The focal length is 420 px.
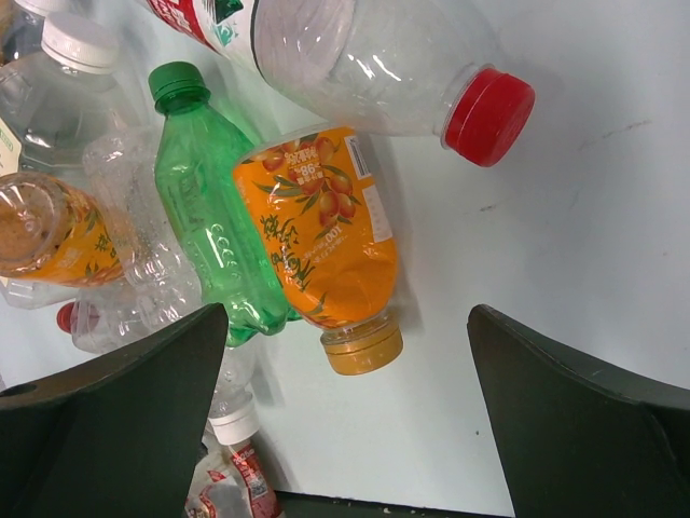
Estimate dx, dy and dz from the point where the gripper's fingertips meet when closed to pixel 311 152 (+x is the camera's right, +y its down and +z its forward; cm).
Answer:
(-1.5, -6.2, 2.4)

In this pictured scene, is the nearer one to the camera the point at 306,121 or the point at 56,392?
the point at 56,392

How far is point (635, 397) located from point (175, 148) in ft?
0.74

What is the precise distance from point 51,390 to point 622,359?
194 millimetres

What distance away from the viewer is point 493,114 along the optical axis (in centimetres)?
13.7

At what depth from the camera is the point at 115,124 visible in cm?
28.5

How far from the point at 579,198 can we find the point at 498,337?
85 mm

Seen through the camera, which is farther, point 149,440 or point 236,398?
point 236,398

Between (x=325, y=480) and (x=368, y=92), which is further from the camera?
(x=325, y=480)

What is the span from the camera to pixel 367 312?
0.19 m

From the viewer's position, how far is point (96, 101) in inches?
10.70

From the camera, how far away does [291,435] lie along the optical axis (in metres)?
0.31

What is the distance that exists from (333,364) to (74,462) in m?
0.14

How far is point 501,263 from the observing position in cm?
19.0

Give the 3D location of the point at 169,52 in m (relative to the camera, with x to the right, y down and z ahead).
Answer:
(-0.118, -0.137, 0.273)

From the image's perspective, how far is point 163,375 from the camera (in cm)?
10.0

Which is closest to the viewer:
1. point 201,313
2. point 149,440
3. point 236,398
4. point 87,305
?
point 149,440

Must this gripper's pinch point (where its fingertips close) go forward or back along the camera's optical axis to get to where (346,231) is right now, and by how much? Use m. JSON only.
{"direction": "forward", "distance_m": 0.036}

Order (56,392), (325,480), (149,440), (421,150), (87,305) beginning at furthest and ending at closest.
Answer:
(87,305)
(325,480)
(421,150)
(149,440)
(56,392)

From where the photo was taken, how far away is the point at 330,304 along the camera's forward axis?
7.34 inches

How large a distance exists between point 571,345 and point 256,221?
14.8cm

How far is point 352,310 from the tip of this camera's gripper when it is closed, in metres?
0.04

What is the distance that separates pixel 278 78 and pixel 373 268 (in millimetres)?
90

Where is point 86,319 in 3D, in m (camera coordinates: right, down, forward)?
(-0.211, 0.046, 0.334)

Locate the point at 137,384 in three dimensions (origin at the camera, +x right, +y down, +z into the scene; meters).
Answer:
(-0.045, 0.026, 0.089)

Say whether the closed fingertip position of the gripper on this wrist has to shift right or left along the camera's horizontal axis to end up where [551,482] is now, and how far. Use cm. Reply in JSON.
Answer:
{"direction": "right", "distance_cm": 4.3}

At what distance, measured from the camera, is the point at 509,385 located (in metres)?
0.11
